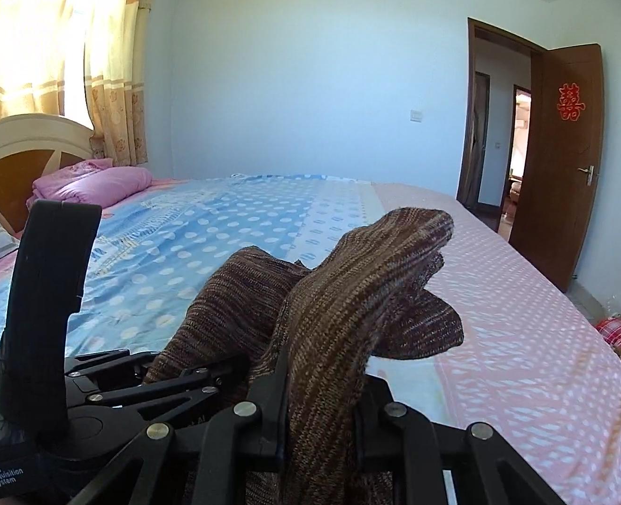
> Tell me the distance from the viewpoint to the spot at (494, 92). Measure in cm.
302.4
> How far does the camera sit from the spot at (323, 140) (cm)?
213.6
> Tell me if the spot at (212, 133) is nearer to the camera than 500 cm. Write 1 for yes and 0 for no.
1
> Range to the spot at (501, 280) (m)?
0.484
